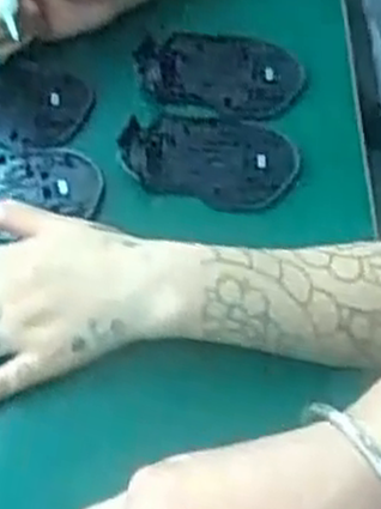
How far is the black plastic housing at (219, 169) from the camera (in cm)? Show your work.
Edge pixels: (117, 142), (301, 170)
True size ≈ 12.3 cm
Apparent size = √((301 - 117)² + (170 - 142)²) = 186 px
Focal length ≈ 960 px
Distance = focal length × true size / apparent size = 960 × 12.3 / 186 = 63.5 cm
